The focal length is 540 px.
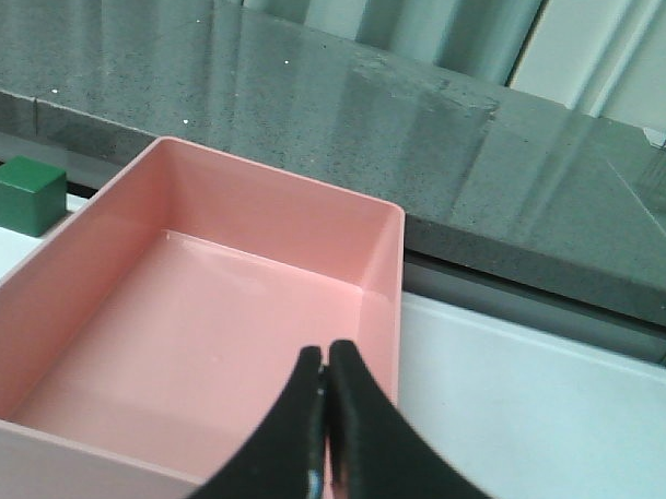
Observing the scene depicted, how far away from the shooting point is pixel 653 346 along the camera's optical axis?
58.7 cm

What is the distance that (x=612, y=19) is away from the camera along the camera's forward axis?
1.00 metres

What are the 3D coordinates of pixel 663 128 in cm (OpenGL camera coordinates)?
(65.5, 24.1, -108.5)

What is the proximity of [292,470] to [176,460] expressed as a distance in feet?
1.04

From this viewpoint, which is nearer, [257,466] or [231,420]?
[257,466]

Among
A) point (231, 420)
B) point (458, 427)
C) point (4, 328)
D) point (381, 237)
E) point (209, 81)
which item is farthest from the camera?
point (209, 81)

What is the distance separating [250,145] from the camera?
1.809 ft

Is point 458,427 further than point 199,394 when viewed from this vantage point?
Yes

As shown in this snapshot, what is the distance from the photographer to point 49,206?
500 millimetres

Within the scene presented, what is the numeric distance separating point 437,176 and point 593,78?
0.63 m

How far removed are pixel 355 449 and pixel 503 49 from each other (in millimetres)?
1131

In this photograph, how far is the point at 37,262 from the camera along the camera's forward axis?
0.33m

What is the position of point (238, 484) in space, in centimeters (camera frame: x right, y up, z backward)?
(-1.1, -2.9, -6.7)

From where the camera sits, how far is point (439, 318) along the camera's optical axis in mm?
560

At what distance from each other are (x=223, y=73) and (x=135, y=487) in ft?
1.88

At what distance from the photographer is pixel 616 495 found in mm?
434

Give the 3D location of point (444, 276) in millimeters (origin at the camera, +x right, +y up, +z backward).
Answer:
(117, -29, -568)

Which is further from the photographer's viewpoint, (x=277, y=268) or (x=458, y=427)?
(x=277, y=268)

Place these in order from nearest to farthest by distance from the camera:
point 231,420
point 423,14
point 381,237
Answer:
point 231,420 < point 381,237 < point 423,14

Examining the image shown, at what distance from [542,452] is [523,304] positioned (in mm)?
167

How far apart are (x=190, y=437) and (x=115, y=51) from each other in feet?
1.66

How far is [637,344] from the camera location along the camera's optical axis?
1.925 ft

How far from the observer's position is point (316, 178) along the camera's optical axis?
0.53m
